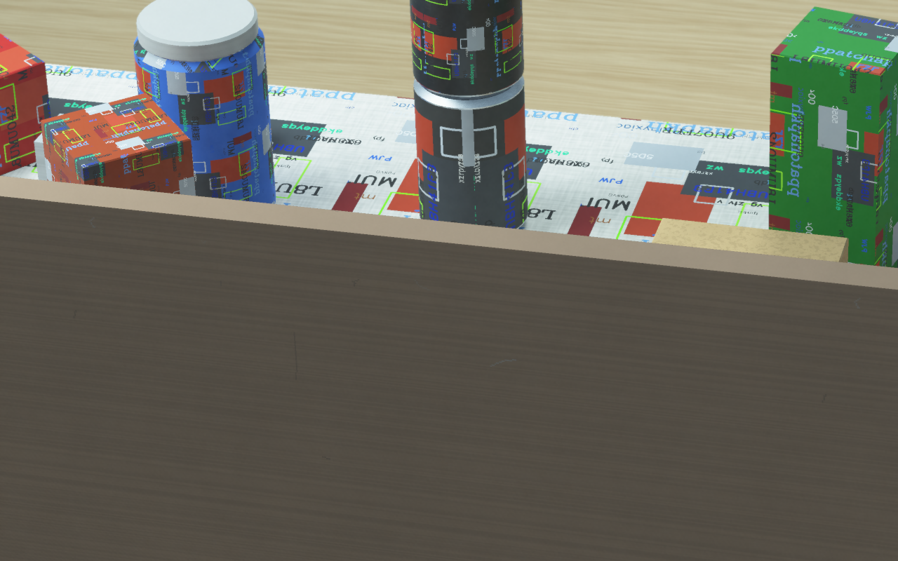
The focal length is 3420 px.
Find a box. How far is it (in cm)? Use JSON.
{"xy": [837, 133], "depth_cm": 214.9}
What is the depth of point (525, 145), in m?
2.305
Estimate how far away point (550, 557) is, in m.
1.786
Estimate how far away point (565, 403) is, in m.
1.733
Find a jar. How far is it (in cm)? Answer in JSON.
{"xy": [212, 90], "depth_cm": 227.1}
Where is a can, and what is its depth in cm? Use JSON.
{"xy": [472, 158], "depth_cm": 227.6}
